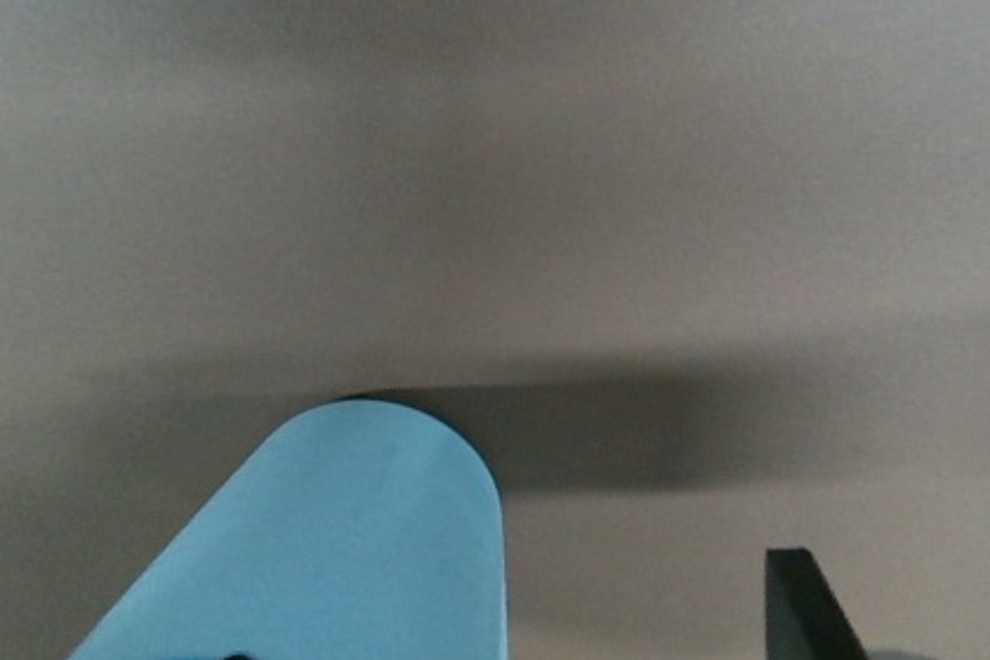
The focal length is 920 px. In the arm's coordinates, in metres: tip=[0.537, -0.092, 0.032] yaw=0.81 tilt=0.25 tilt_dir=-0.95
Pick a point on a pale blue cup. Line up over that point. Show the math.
Pale blue cup: pixel (352, 576)
Where the gripper would land: (520, 569)
Error right in the picture ~ -0.024 m
Error up in the picture ~ 0.016 m
Picture right, in the arm's axes = (cos(yaw), sin(yaw)) = (cos(0.81), sin(0.81)) = (0.689, 0.724)
Picture up, in the arm's axes = (-sin(yaw), cos(yaw)) = (-0.724, 0.689)
Move = error right * picture right + error up * picture up = -0.024 * (0.689, 0.724) + 0.016 * (-0.724, 0.689) = (-0.028, -0.006) m
Goal = tip + move = (0.537, -0.092) + (-0.028, -0.006) = (0.509, -0.098) m
Distance to move = sqrt((-0.028)**2 + (-0.006)**2) = 0.029 m
Already lined up (within 0.02 m)? 0.029 >= 0.02, so no
